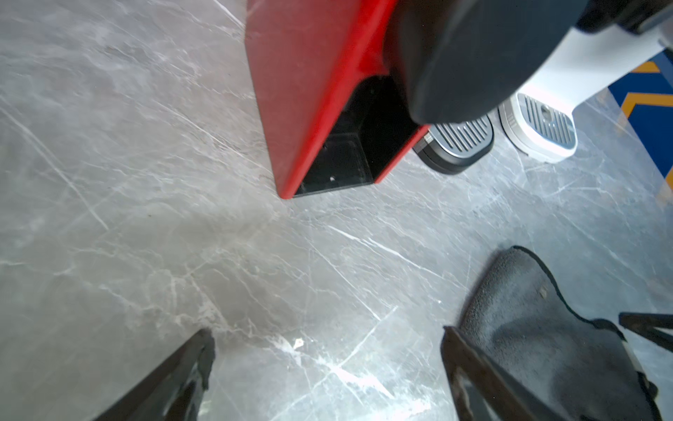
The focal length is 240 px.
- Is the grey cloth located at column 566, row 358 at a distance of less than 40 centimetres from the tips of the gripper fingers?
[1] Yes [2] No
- 1
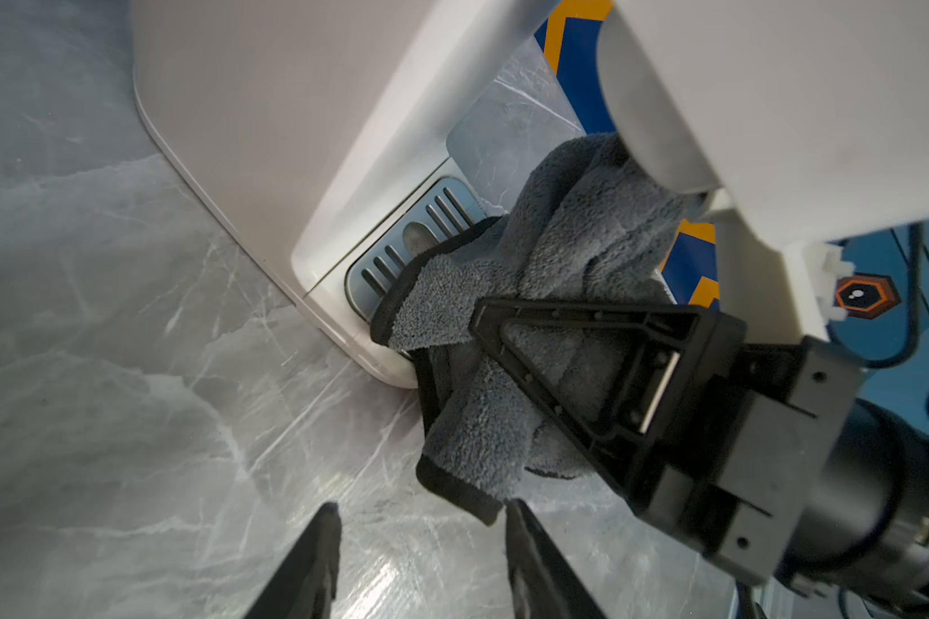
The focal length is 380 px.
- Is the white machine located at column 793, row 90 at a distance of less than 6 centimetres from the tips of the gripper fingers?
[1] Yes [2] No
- 2
